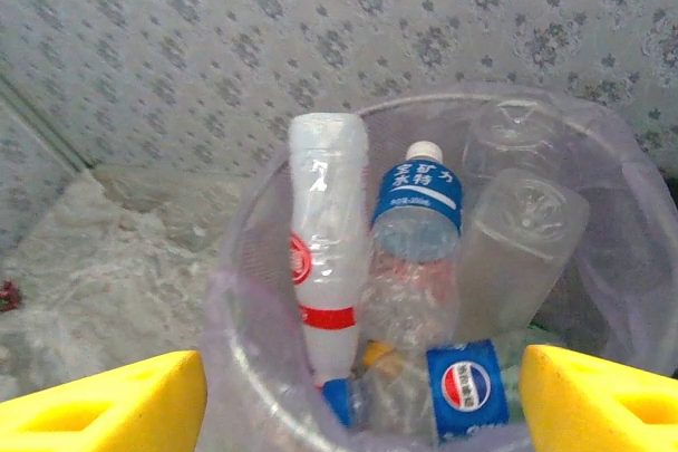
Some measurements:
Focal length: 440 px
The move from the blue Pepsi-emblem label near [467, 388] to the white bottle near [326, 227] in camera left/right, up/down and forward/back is 8.4 cm to the left, 9.0 cm up and 4.3 cm forward.
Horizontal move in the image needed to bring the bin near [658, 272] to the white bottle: left.
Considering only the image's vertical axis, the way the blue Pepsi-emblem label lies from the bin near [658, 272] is down.
